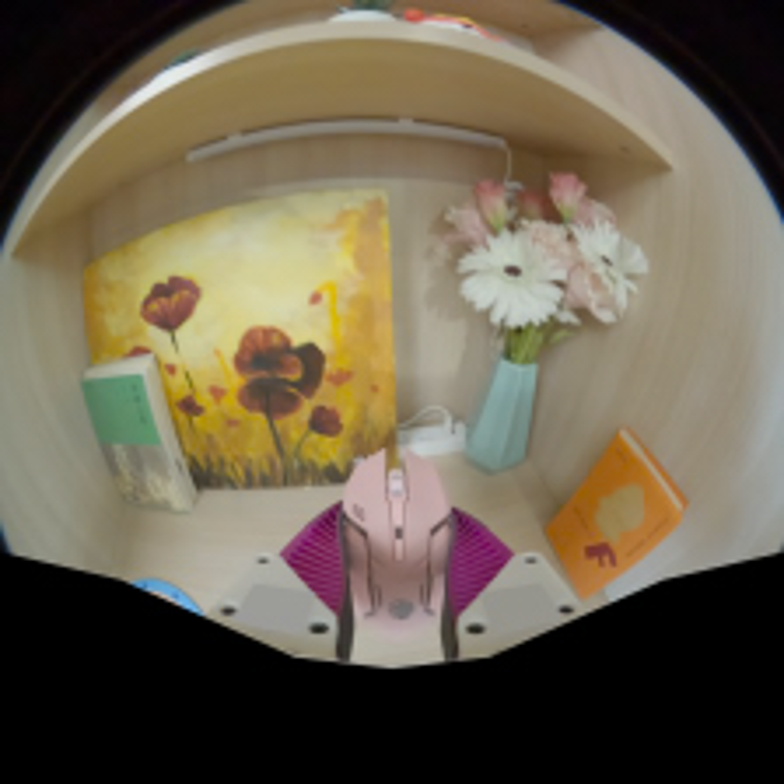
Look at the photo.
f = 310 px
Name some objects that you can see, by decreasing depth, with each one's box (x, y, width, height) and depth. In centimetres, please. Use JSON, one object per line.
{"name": "white power strip", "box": [399, 420, 67, 35], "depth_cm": 49.8}
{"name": "teal vase", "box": [466, 357, 73, 115], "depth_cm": 40.0}
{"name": "yellow flower painting", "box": [84, 189, 312, 301], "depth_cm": 33.6}
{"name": "pink flower", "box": [444, 206, 46, 42], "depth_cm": 29.9}
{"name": "pink flower", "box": [518, 189, 42, 31], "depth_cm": 28.4}
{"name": "white flower", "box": [458, 231, 109, 98], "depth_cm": 27.2}
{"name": "pink flower", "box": [476, 178, 35, 56], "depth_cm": 25.7}
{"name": "pink flower", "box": [564, 262, 56, 60], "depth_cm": 24.7}
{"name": "white flower", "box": [570, 220, 78, 95], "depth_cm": 24.4}
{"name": "pink flower", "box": [525, 220, 59, 50], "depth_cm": 24.0}
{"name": "pink flower", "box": [574, 200, 42, 28], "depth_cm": 23.4}
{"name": "orange book", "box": [546, 427, 140, 171], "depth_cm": 23.2}
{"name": "pink flower", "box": [550, 175, 38, 45], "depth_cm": 22.2}

